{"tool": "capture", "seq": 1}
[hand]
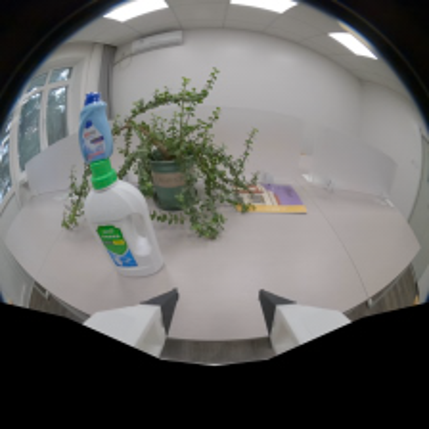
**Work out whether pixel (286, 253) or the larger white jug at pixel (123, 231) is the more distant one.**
pixel (286, 253)

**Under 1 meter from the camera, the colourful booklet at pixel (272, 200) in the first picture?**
Yes

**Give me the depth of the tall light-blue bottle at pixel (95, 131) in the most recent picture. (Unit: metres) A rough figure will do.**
0.16

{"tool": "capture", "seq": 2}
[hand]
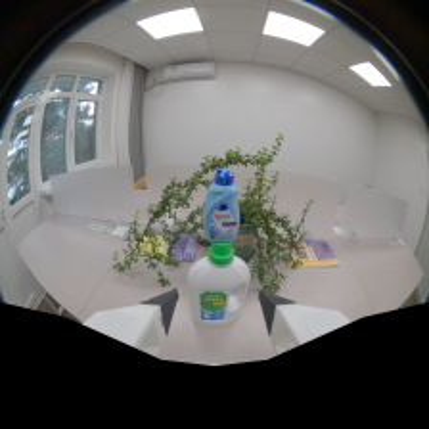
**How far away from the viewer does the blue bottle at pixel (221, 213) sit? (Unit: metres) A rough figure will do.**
0.24

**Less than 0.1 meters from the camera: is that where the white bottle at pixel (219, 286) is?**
No

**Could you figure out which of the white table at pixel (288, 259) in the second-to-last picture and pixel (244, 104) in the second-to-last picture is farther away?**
pixel (244, 104) in the second-to-last picture

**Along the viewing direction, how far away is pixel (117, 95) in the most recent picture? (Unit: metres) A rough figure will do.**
1.49

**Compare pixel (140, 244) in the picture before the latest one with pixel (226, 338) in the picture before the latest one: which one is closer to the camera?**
pixel (226, 338) in the picture before the latest one

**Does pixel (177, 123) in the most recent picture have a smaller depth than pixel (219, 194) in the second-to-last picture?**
No

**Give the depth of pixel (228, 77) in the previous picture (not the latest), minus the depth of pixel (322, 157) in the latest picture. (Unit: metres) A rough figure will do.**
-0.48

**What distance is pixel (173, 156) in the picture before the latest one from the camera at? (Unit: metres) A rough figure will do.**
0.44

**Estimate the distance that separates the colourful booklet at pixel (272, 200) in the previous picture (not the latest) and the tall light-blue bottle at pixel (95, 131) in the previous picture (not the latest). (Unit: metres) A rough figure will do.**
0.57

